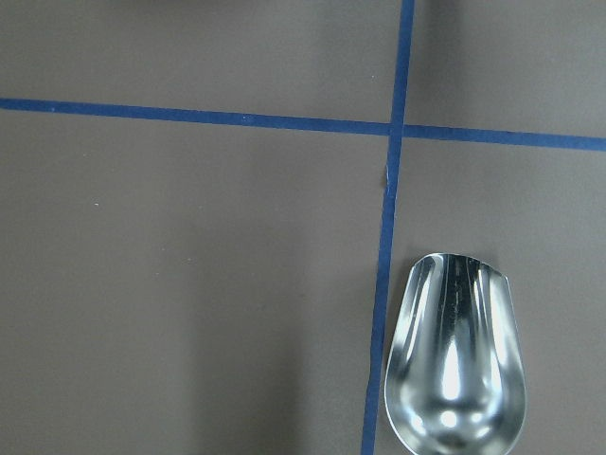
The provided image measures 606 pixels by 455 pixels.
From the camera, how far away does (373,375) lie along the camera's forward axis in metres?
0.346

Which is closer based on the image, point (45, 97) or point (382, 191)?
point (382, 191)

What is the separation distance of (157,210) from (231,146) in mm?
81

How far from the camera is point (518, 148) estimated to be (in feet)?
1.116

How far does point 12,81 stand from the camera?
1.225 feet

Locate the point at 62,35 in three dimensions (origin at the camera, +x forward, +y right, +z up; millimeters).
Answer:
(370, -205, 162)

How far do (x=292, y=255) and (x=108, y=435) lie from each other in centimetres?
21.5

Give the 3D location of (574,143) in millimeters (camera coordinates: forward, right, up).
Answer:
(337, 209, 63)

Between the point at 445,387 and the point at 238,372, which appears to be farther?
the point at 238,372

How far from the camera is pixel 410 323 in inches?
13.11

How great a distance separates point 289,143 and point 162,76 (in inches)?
4.76

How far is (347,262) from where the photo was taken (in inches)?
13.75

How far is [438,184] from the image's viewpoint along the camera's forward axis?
34.4 centimetres

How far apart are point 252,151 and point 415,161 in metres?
0.131

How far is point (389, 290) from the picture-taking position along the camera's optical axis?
34.6cm

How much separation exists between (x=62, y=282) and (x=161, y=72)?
0.195 m

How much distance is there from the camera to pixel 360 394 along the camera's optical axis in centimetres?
34.7

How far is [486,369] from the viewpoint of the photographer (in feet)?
1.049

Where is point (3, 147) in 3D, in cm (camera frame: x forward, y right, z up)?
(37.4, -25.8, 6.7)

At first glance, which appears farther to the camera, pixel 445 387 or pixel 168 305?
pixel 168 305

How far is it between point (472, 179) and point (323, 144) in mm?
121
